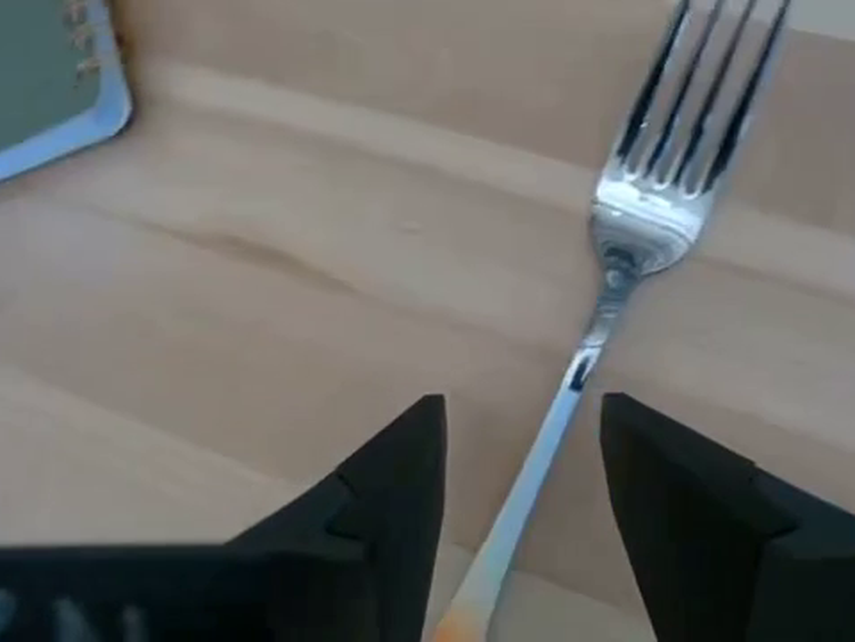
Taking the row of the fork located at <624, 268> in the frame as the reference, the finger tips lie below it.
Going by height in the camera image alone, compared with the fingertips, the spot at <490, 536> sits lower.
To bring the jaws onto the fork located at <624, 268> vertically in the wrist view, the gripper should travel 22 mm up.
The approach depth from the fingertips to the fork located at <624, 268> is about 28 mm.
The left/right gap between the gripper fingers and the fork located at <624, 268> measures 21 mm right.
